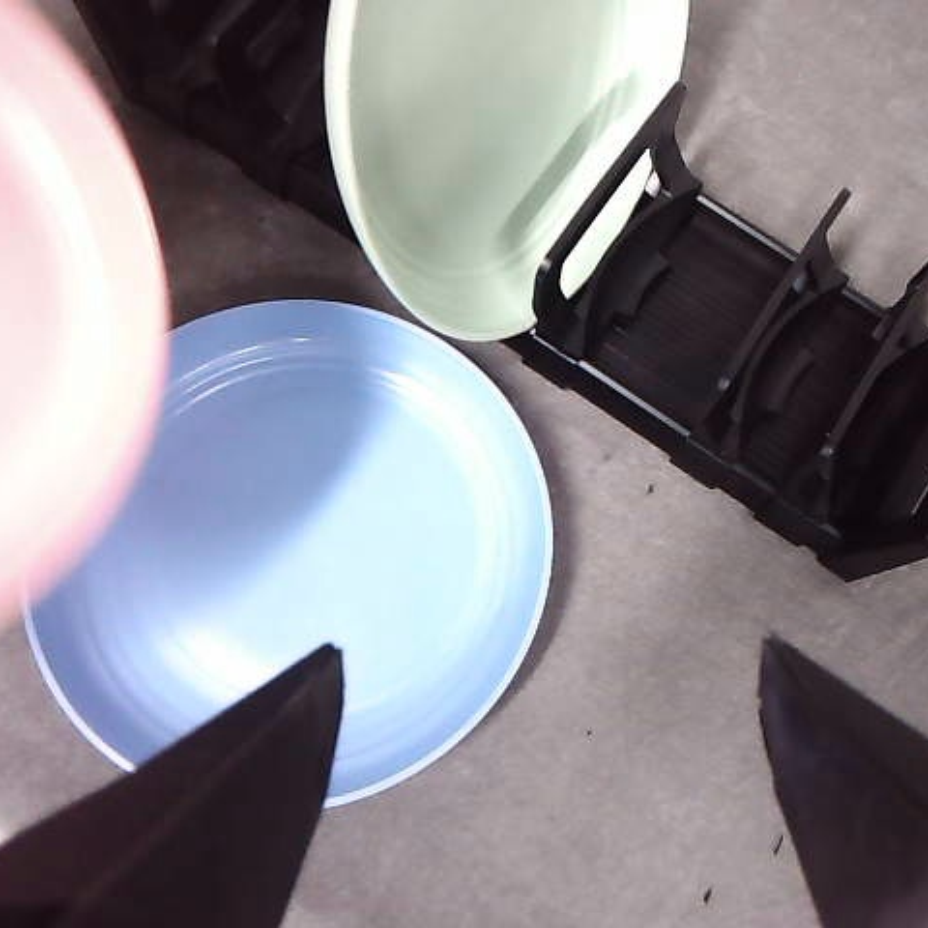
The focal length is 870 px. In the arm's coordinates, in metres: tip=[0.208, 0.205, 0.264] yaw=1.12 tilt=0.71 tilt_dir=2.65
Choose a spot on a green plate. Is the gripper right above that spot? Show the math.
Green plate: pixel (490, 147)
Spot straight below the gripper: (521, 733)
Offset right in the picture ≈ -0.020 m
Offset up in the picture ≈ 0.219 m
Picture right, in the arm's axes = (cos(yaw), sin(yaw)) = (cos(1.12), sin(1.12)) = (0.436, 0.900)
Picture up, in the arm's axes = (-sin(yaw), cos(yaw)) = (-0.900, 0.436)
Move = offset right * picture right + offset up * picture up = -0.020 * (0.436, 0.900) + 0.219 * (-0.900, 0.436) = (-0.206, 0.077) m
New position = tip + move = (0.208, 0.205) + (-0.206, 0.077) = (0.002, 0.282) m
Length of the move = sqrt((-0.206)^2 + 0.077^2) = 0.220 m
Lined up (within 0.02 m)? 0.220 >= 0.02, so no
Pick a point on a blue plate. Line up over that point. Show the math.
Blue plate: pixel (304, 522)
Spot straight below the gripper: (521, 733)
Offset right in the picture ≈ -0.093 m
Offset up in the picture ≈ 0.082 m
Picture right, in the arm's axes = (cos(yaw), sin(yaw)) = (cos(1.12), sin(1.12)) = (0.436, 0.900)
Picture up, in the arm's axes = (-sin(yaw), cos(yaw)) = (-0.900, 0.436)
Move = offset right * picture right + offset up * picture up = -0.093 * (0.436, 0.900) + 0.082 * (-0.900, 0.436) = (-0.114, -0.048) m
New position = tip + move = (0.208, 0.205) + (-0.114, -0.048) = (0.094, 0.157) m
Length of the move = sqrt((-0.114)^2 + (-0.048)^2) = 0.124 m
Lined up before moving (within 0.02 m)? 0.124 >= 0.02, so no
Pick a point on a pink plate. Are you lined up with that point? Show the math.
Pink plate: pixel (14, 329)
Spot straight below the gripper: (521, 733)
Offset right in the picture ≈ -0.150 m
Offset up in the picture ≈ 0.103 m
Picture right, in the arm's axes = (cos(yaw), sin(yaw)) = (cos(1.12), sin(1.12)) = (0.436, 0.900)
Picture up, in the arm's axes = (-sin(yaw), cos(yaw)) = (-0.900, 0.436)
Move = offset right * picture right + offset up * picture up = -0.150 * (0.436, 0.900) + 0.103 * (-0.900, 0.436) = (-0.158, -0.090) m
New position = tip + move = (0.208, 0.205) + (-0.158, -0.090) = (0.050, 0.115) m
Length of the move = sqrt((-0.158)^2 + (-0.090)^2) = 0.182 m
Lined up (within 0.02 m)? 0.182 >= 0.02, so no
